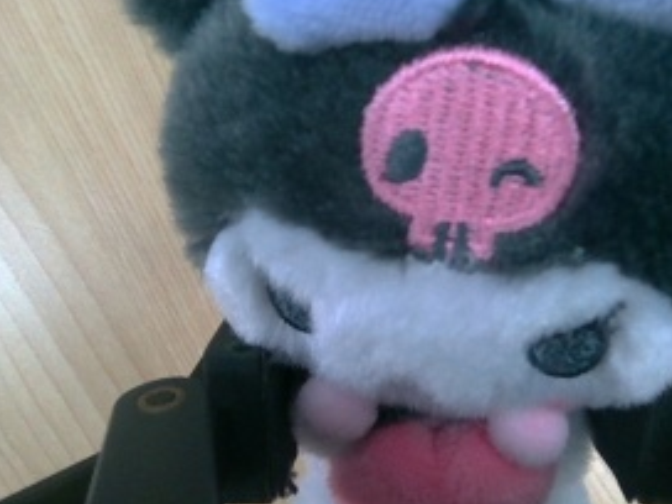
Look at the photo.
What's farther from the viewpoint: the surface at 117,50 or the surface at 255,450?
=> the surface at 117,50
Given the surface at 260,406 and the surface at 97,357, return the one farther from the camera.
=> the surface at 97,357
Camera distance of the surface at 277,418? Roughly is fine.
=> around 8 cm
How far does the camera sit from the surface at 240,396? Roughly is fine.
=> around 8 cm
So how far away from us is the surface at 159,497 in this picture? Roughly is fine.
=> around 5 cm
